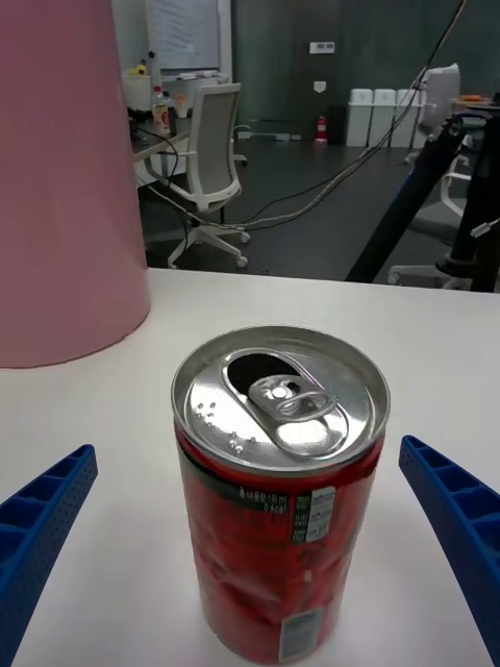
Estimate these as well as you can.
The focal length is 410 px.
The distance between the camera and point (134, 384) comes out to 10.2 in.
From the viewpoint of this photo, point (444, 633) is 5.6 in away.
Point (89, 47) sits 8.3 in from the camera.
Relative to point (350, 301), point (325, 162) is further back by 185.2 in.
Point (218, 218) and point (134, 384) sit about 118.9 in from each other.
Measured from the camera, point (218, 218) is 123.1 in away.
The z-distance from the camera to point (67, 589) is 6.2 in.
